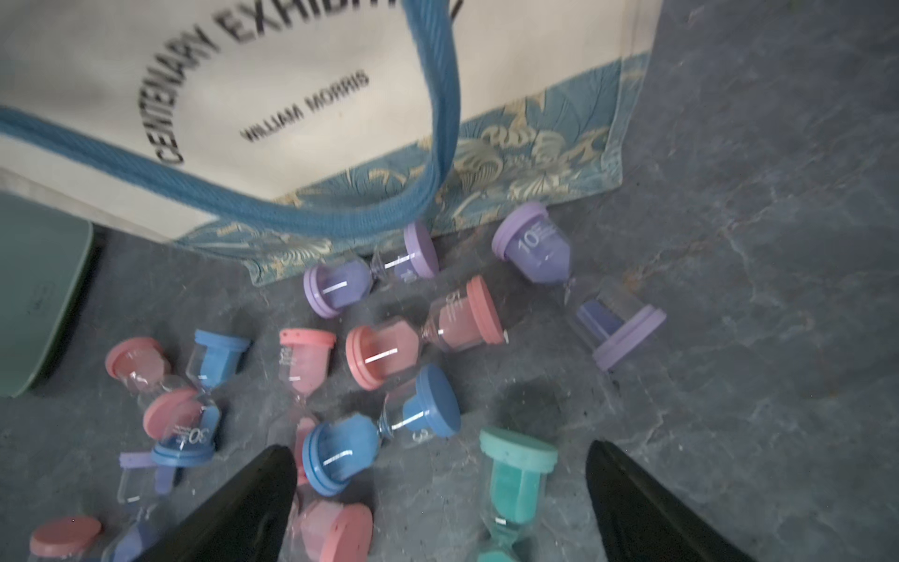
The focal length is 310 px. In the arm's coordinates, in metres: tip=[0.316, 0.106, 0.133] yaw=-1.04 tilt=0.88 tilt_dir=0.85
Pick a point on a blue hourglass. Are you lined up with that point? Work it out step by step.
Blue hourglass: at (379, 433)
Where the gripper would land if lowered straight down: (499, 436)
Gap right in the image ≈ -0.083 m
Gap up in the image ≈ -0.003 m
Image right, in the arm's axes = (cos(yaw), sin(yaw)) = (cos(-1.04), sin(-1.04)) = (0.506, -0.862)
Image up, in the arm's axes = (-sin(yaw), cos(yaw)) = (0.862, 0.506)
Move = gap right × image right + gap up × image up = -0.083 × (0.506, -0.862) + (-0.003) × (0.862, 0.506) = (-0.045, 0.070) m
Target = tip + move = (0.316, 0.106) + (-0.045, 0.070) = (0.271, 0.176) m
Distance to move = √((-0.045)² + 0.070²) = 0.083 m
Lined up (within 0.02 m)? 0.083 ≥ 0.02, so no
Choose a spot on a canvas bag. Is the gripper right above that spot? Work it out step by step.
Canvas bag: at (122, 59)
Where the gripper would land if lowered straight down: (499, 436)
Gap right in the image ≈ -0.114 m
Gap up in the image ≈ 0.135 m
Image right, in the arm's axes = (cos(yaw), sin(yaw)) = (cos(-1.04), sin(-1.04)) = (0.506, -0.862)
Image up, in the arm's axes = (-sin(yaw), cos(yaw)) = (0.862, 0.506)
Move = gap right × image right + gap up × image up = -0.114 × (0.506, -0.862) + 0.135 × (0.862, 0.506) = (0.059, 0.167) m
Target = tip + move = (0.316, 0.106) + (0.059, 0.167) = (0.375, 0.273) m
Distance to move = √(0.059² + 0.167²) = 0.177 m
Lined up (within 0.02 m)? 0.177 ≥ 0.02, so no
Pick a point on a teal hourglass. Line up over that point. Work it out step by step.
Teal hourglass: at (516, 479)
Where the gripper would land if lowered straight down: (499, 436)
Gap right in the image ≈ 0.007 m
Gap up in the image ≈ -0.019 m
Image right, in the arm's axes = (cos(yaw), sin(yaw)) = (cos(-1.04), sin(-1.04)) = (0.506, -0.862)
Image up, in the arm's axes = (-sin(yaw), cos(yaw)) = (0.862, 0.506)
Move = gap right × image right + gap up × image up = 0.007 × (0.506, -0.862) + (-0.019) × (0.862, 0.506) = (-0.013, -0.016) m
Target = tip + move = (0.316, 0.106) + (-0.013, -0.016) = (0.303, 0.090) m
Distance to move = √((-0.013)² + (-0.016)²) = 0.021 m
Already lined up (within 0.02 m)? 0.021 ≥ 0.02, so no
